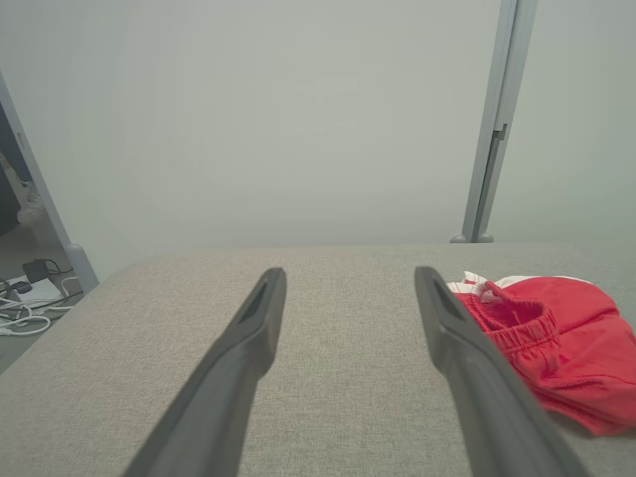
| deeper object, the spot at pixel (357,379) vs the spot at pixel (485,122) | the spot at pixel (485,122) |
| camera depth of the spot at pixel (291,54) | 64 cm |
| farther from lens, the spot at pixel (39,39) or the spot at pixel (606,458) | the spot at pixel (39,39) |
